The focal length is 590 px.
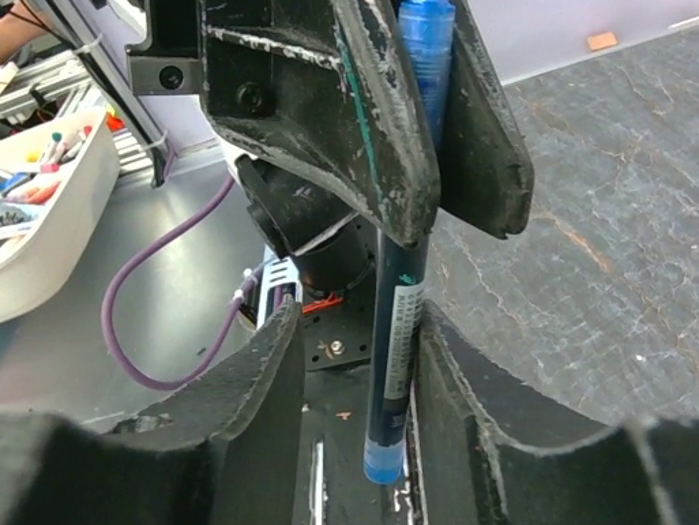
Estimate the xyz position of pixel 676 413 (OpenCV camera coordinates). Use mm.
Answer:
(201, 93, 358)

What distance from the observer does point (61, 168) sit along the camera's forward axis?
0.797m

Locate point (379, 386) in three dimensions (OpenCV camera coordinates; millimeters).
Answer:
(7, 27, 131)

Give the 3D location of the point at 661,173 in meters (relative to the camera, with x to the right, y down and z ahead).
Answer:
(0.265, -0.075, 0.489)

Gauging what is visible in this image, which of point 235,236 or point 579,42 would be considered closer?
point 235,236

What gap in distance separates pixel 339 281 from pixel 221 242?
0.189 m

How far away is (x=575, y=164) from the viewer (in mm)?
531

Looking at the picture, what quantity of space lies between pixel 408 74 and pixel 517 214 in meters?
0.029

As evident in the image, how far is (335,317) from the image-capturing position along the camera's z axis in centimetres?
49.6

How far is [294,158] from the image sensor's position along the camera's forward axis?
0.426 ft

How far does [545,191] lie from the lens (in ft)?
1.712

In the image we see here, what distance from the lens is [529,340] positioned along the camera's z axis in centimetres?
42.9

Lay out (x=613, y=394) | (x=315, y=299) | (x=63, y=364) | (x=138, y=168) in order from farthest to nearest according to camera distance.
(x=138, y=168)
(x=63, y=364)
(x=315, y=299)
(x=613, y=394)

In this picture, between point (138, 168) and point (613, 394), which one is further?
point (138, 168)

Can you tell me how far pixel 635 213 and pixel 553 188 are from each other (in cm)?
7.5

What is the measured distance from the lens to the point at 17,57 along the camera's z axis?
48.48 inches

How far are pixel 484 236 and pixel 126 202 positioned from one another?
1.569 ft

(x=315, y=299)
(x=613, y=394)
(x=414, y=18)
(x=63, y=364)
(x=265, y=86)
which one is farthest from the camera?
(x=63, y=364)

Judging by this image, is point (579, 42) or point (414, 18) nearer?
point (414, 18)

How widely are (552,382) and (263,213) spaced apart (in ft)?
0.767

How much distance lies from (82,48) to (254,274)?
13.61 inches

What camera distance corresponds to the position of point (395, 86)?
9.5cm

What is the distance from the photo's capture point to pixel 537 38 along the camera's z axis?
69.9cm
